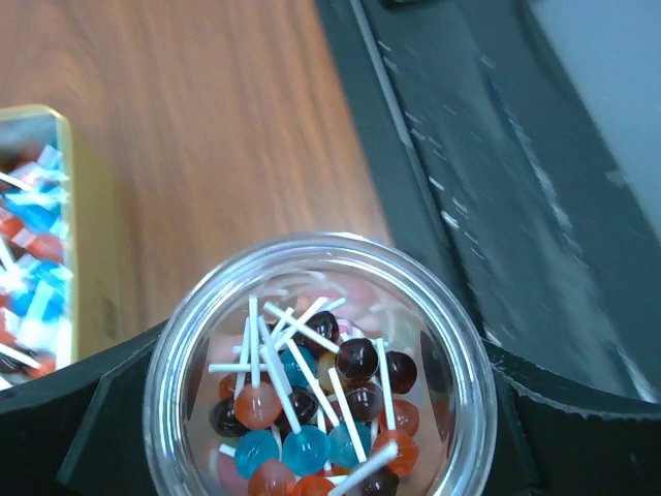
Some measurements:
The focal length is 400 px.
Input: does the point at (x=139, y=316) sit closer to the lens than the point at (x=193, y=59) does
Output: Yep
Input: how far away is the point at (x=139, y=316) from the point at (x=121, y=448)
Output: 0.125 m
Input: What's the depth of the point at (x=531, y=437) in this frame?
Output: 0.067 m
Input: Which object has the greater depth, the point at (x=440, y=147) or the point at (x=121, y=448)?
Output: The point at (x=440, y=147)
